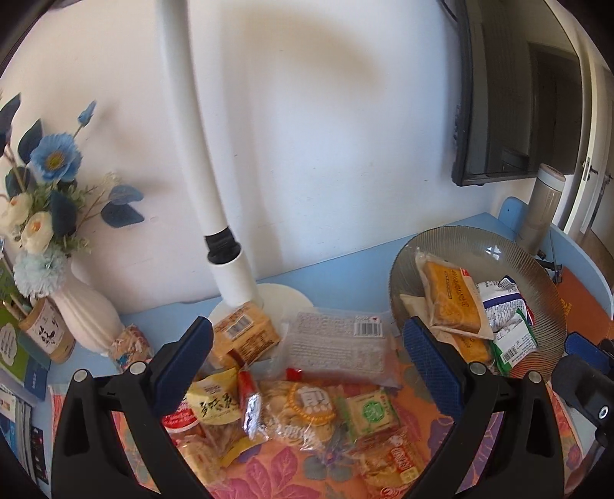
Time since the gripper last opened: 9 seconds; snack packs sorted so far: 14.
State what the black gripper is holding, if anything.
nothing
does the green square pack at (x=370, y=413) sit further than 40 cm away from the lens
nope
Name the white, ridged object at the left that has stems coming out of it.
a vase
what's the real distance the round cracker bag at (x=303, y=407) to the green square pack at (x=370, y=413)
(in centimeters)
Roughly 6.4 cm.
In three-dimensional space, how far apart are the yellow pack at (x=217, y=399) and the spot at (x=508, y=241)? (in centimeters)
It's about 42.5 cm.
What is the direct line distance between the spot at (x=261, y=389) and the white lamp pole at (x=200, y=154)? (in centimeters)
The distance is about 21.8 cm.
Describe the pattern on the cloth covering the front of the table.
The cloth has a colourful floral and leaf pattern.
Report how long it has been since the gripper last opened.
9 seconds
